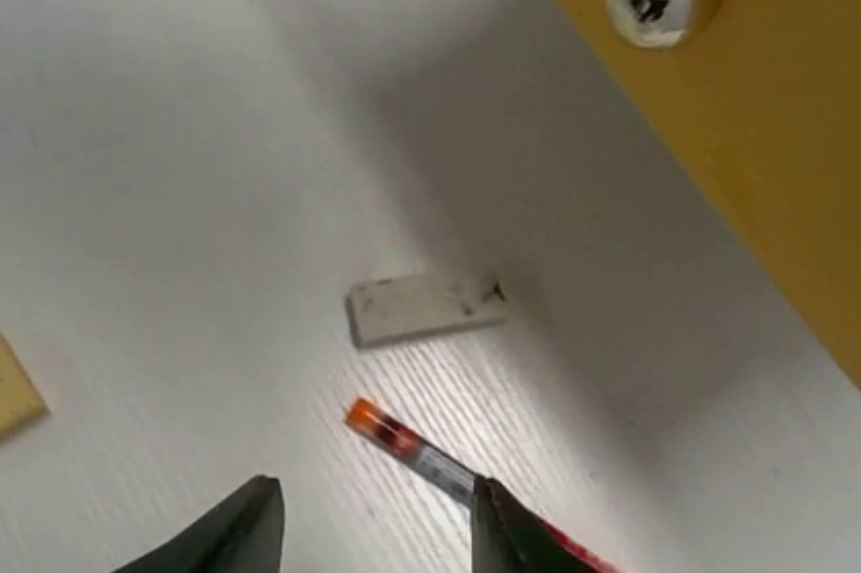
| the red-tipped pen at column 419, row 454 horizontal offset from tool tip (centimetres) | 1 right |
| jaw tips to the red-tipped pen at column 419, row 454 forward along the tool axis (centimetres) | 8 |
